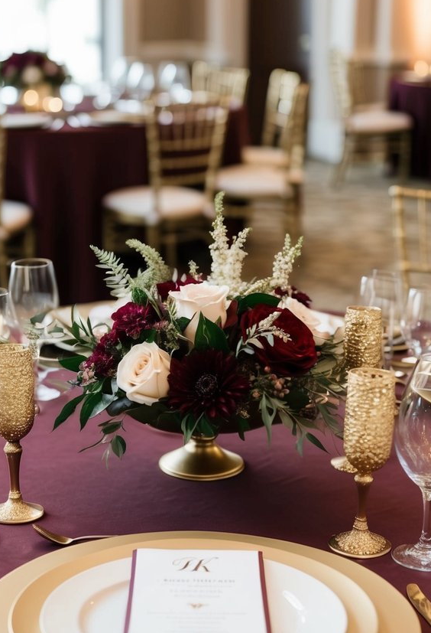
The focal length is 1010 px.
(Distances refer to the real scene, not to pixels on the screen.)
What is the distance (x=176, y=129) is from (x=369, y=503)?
370 centimetres

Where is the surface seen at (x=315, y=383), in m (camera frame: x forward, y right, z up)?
(1.14, 0.11, -0.08)

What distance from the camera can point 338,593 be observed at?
920 mm

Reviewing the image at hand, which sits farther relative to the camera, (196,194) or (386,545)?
(196,194)

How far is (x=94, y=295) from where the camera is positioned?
4548 mm

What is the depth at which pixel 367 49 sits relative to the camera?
9216mm

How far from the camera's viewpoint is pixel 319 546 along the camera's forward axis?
106cm

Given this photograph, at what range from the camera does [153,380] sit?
3.52 ft

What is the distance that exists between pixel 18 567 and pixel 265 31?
9526 millimetres

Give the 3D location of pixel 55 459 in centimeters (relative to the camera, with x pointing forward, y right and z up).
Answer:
(129, -21, -18)

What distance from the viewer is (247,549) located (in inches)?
38.8

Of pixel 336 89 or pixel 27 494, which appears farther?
pixel 336 89

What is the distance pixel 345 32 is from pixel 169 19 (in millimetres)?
1757

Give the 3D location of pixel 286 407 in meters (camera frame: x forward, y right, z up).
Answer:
(1.10, 0.08, -0.10)

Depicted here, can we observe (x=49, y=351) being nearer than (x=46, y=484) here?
No

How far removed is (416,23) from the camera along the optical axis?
932 cm

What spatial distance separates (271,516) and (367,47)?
8618mm

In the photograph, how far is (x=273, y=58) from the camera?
999 cm

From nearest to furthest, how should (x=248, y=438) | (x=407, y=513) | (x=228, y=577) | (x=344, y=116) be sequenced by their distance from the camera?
(x=228, y=577) < (x=407, y=513) < (x=248, y=438) < (x=344, y=116)

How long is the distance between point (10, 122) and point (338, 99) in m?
4.56

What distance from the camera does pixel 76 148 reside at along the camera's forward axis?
4395mm

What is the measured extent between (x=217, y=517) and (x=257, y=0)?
9.42m

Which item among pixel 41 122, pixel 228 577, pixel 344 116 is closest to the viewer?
pixel 228 577
